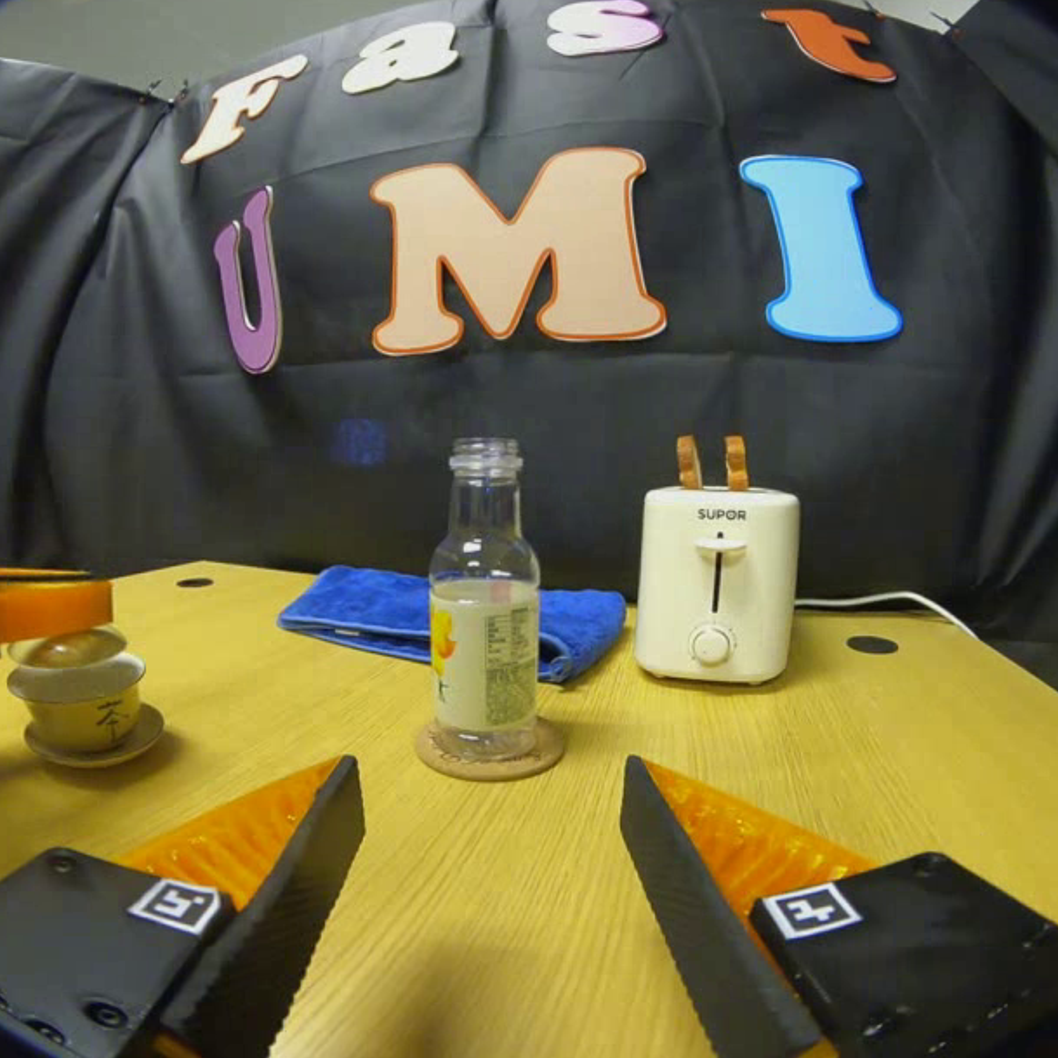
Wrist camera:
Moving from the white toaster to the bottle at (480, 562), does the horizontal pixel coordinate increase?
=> No.
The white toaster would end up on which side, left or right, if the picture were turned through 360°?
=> Right.
